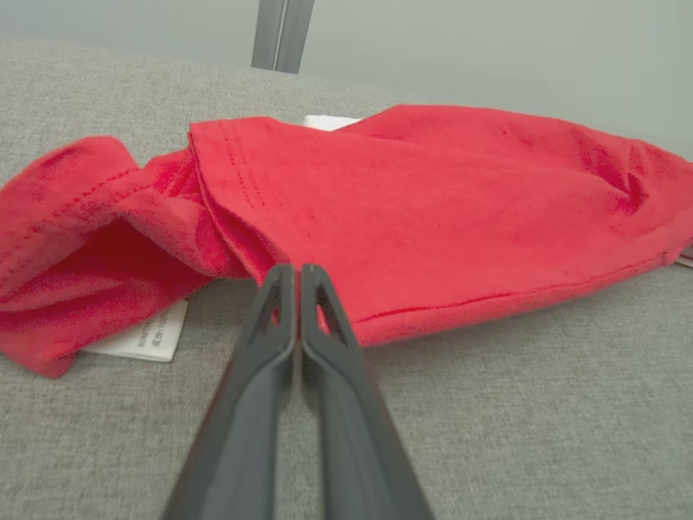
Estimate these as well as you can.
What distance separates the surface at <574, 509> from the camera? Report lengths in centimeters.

Around 15.8 cm

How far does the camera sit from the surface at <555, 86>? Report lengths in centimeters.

Around 77.0 cm

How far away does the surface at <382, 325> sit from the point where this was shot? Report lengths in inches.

Around 5.5 in

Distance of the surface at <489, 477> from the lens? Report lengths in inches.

Around 6.1 in

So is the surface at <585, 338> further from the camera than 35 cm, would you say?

No

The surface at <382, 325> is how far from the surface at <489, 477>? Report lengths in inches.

Around 2.6 in

